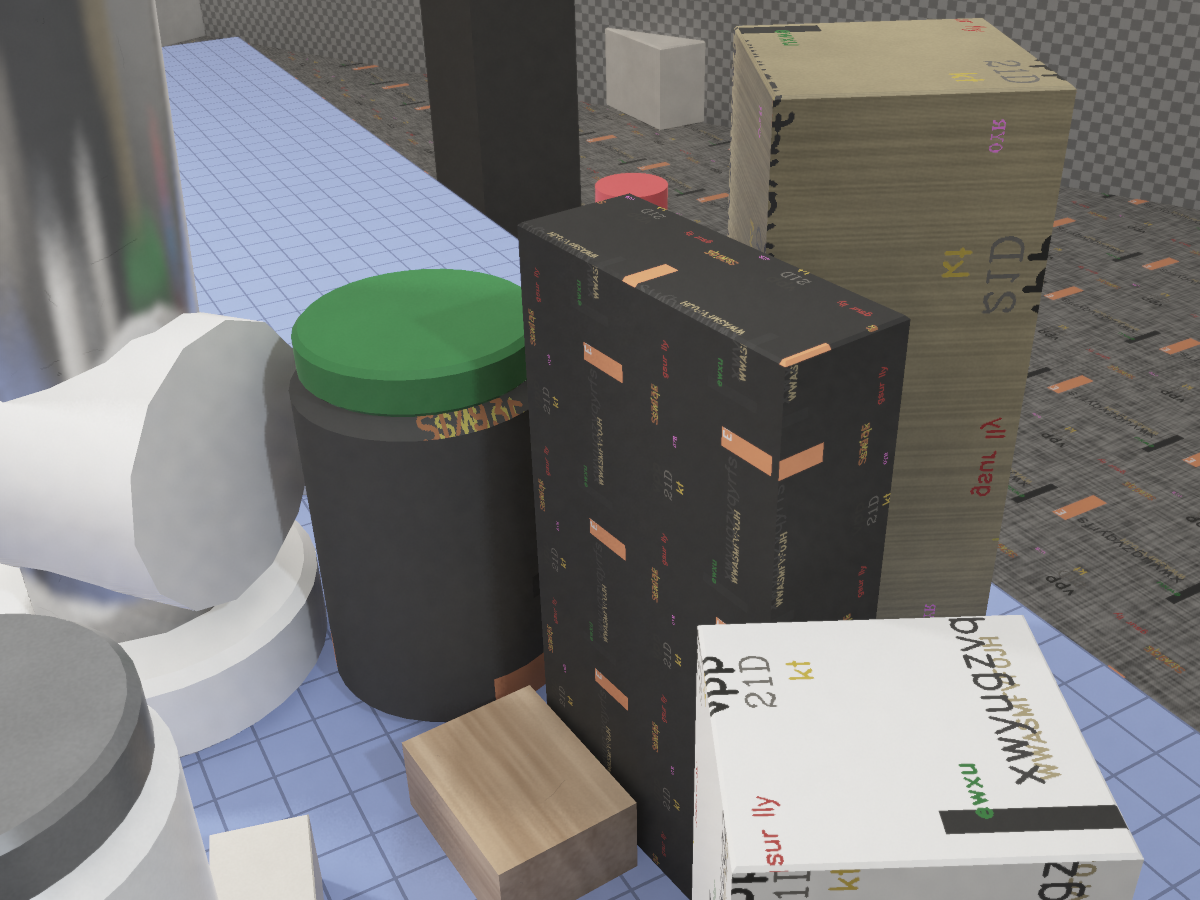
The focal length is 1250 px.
* **the box near (691, 472) depth value:** 28.2 centimetres
* **the jar near (422, 488) range from camera:** 36.4 centimetres
* **nearer item, the spot at pixel (163, 207) vs the spot at pixel (163, 892):** The spot at pixel (163, 892)
* **the block near (521, 802) z-depth:** 35.4 centimetres
* **depth at the spot at pixel (675, 755):** 33.3 centimetres
